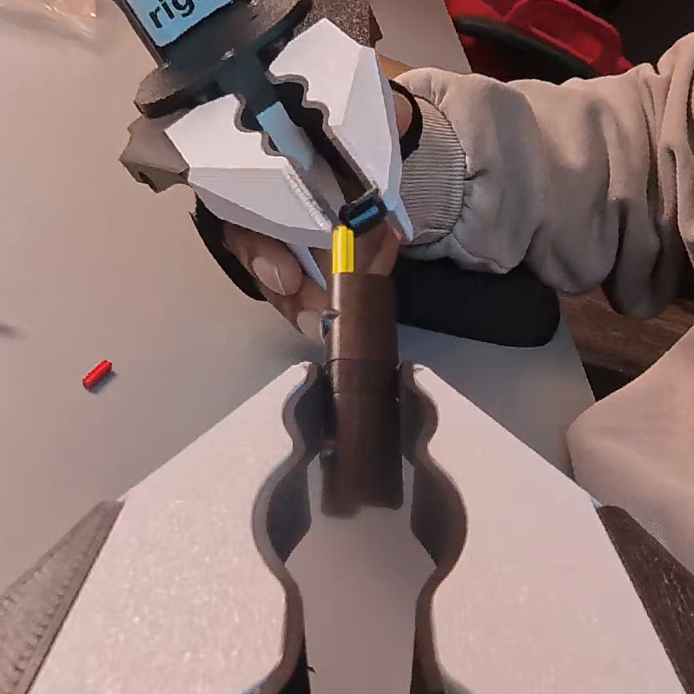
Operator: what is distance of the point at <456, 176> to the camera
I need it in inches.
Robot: ~14.0in
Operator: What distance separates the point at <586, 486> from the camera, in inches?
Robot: ~11.5in
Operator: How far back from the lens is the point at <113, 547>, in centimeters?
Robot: ~8.6cm
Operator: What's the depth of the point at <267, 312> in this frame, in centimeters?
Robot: ~34.9cm
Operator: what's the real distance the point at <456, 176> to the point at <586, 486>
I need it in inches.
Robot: ~6.4in
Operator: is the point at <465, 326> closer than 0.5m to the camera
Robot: Yes
